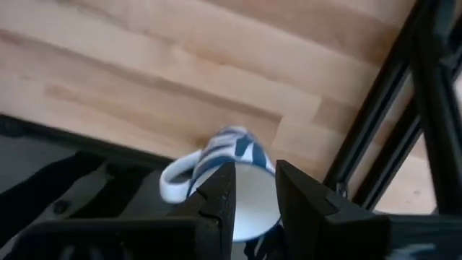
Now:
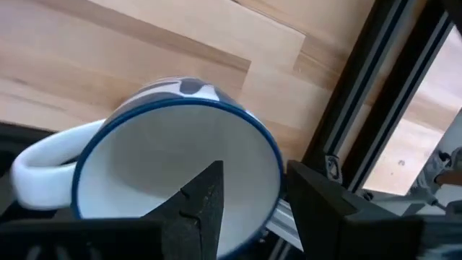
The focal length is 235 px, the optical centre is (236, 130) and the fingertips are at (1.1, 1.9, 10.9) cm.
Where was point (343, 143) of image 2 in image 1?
[354, 172]
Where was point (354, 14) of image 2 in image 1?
[363, 80]
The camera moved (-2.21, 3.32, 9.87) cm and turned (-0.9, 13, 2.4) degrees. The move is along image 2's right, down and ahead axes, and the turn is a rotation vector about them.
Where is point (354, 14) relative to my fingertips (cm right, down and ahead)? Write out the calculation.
Same point in image 1: (363, 80)
Lens distortion: small
Without the rotation = (363, 80) rotated by (0.9, -13, -2.4) degrees = (299, 77)
Shift in y = 77 - 14 = 63 px
Pixels from centre = 77 - 130 = -53 px
Depth = (focal length * move down - pixels from centre * move ahead) / shift = (235 * 3.32 - (-53) * 9.87) / 63 = (780.2 - (-523.11)) / 63 = 1303.31 / 63 = 20.7 cm
Right of the camera ≈ 10.6 cm
Down from the camera ≈ -10.2 cm
Offset = (right, down, depth) - fingertips = (10.6, -10.2, 20.7) - (1.1, 1.9, 10.9) = (9.5, -12.1, 9.8) cm
Would closing now pinch that exact spot? no
